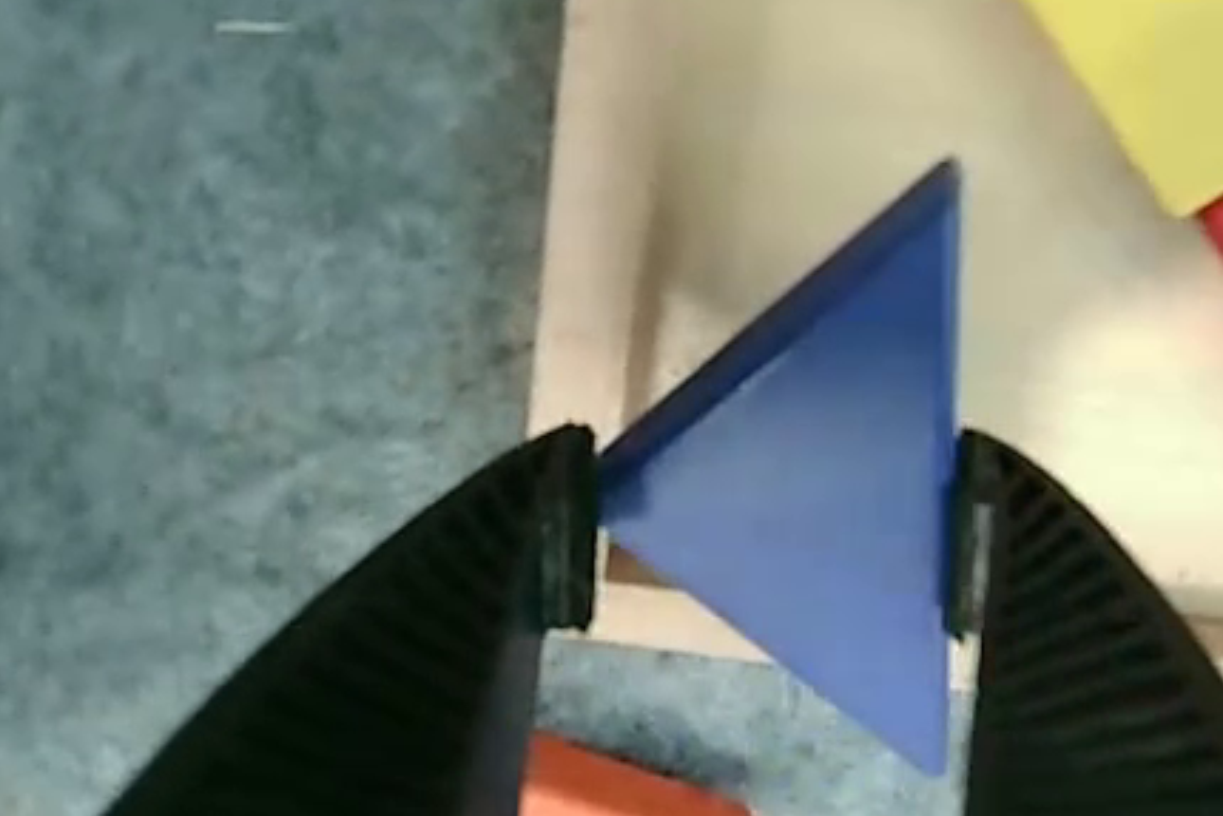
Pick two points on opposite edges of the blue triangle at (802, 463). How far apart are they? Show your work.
True size ~ 3.1 cm
Opposite edges: (604, 458), (951, 468)
Apparent size = sqrt((951 - 604)**2 + (468 - 458)**2) = 347 px
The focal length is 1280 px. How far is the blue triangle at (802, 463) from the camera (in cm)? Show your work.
Depth = focal length * true size / apparent size = 1280 * 3.1 / 347 = 11.4 cm
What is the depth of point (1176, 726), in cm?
8.5
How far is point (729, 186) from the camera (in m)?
0.132
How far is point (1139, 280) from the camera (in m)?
0.136
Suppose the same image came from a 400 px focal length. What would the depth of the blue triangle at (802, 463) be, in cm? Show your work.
Depth = focal length * true size / apparent size = 400 * 3.1 / 347 = 3.6 cm
